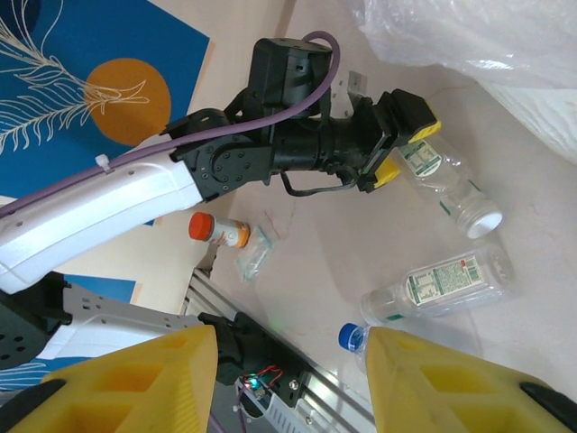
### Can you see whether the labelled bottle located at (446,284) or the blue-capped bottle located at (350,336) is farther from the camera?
blue-capped bottle

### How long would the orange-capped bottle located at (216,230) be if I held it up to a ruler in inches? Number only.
4.6

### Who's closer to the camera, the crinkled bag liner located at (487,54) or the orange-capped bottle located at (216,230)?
crinkled bag liner

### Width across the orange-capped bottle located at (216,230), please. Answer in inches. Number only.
1.8

